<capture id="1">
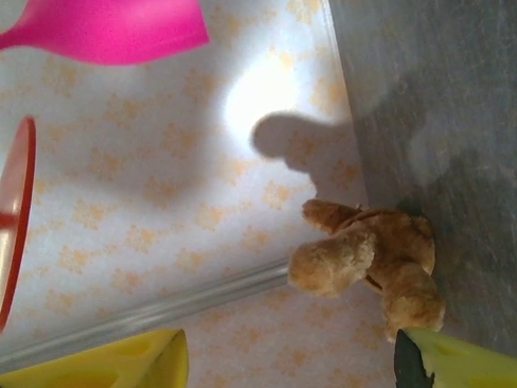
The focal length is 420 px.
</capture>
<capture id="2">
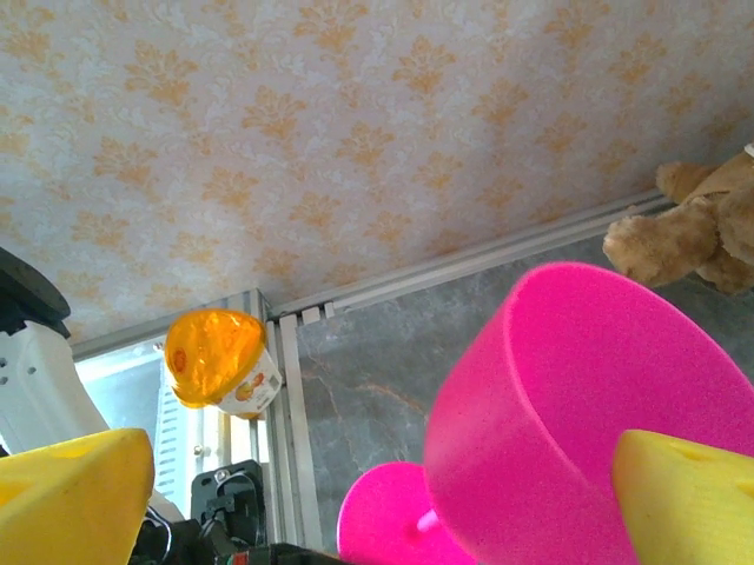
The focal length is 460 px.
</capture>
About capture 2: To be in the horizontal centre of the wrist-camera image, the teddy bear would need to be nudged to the left.
